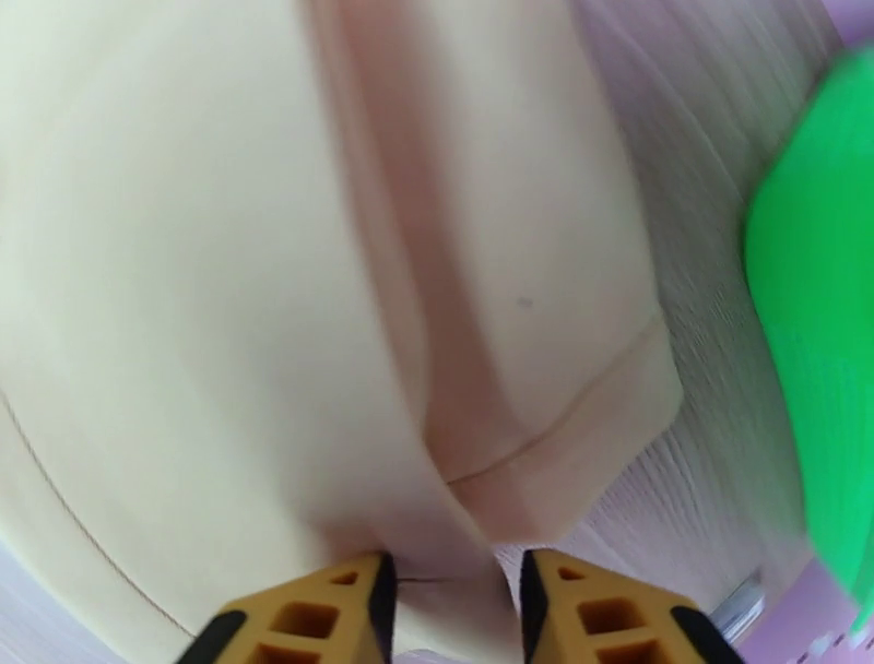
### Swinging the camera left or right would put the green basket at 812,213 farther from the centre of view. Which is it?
left

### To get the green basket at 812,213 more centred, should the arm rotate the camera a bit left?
no

